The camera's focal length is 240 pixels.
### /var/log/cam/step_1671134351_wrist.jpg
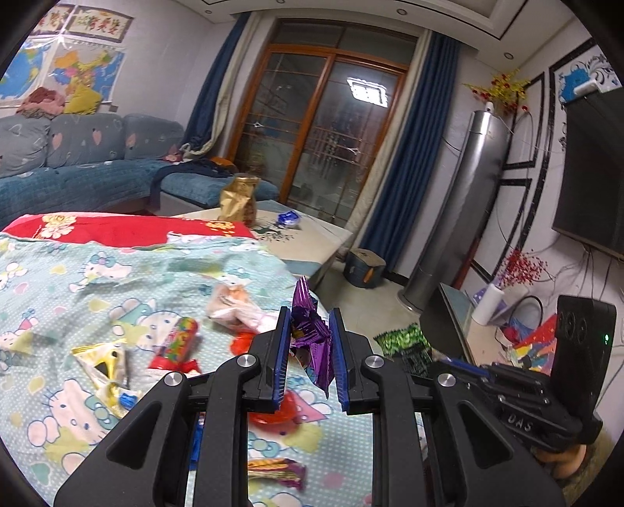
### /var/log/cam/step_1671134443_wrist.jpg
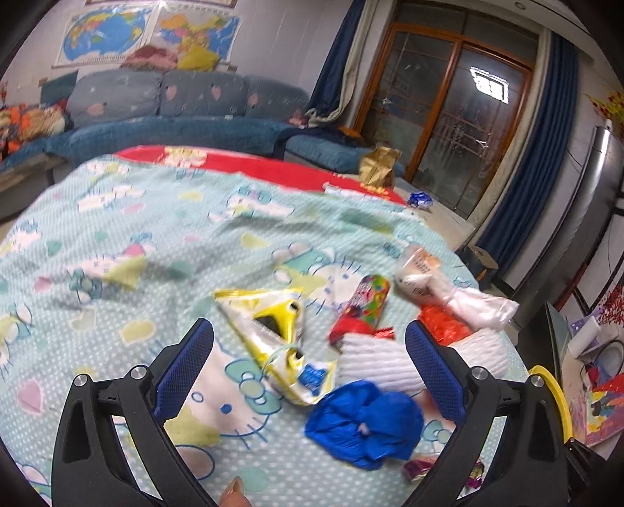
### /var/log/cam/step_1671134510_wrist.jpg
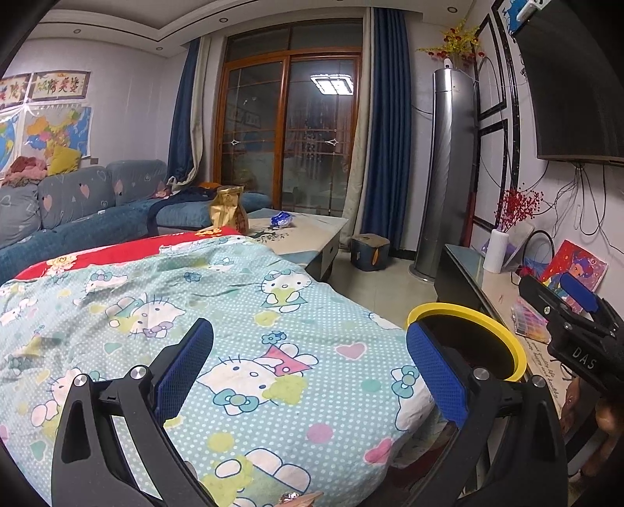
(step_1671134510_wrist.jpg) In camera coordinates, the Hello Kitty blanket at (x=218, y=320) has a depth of 29.9 centimeters.
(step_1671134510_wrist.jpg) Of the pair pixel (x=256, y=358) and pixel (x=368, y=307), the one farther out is pixel (x=368, y=307).
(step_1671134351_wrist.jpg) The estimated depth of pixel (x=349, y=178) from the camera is 237.5 centimeters.
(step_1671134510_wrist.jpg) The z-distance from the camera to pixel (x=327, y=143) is 231.8 centimeters.
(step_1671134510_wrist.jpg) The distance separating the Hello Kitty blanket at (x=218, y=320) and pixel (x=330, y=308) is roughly 15.9 centimeters.
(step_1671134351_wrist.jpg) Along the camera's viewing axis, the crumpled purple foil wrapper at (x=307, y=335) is 11.5 centimeters out.
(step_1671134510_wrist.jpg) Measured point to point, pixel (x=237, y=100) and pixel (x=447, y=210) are 253.0 centimeters apart.
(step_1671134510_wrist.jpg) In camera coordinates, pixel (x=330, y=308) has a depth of 34.2 centimeters.
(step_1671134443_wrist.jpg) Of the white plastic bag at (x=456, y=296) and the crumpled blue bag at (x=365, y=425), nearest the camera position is the crumpled blue bag.
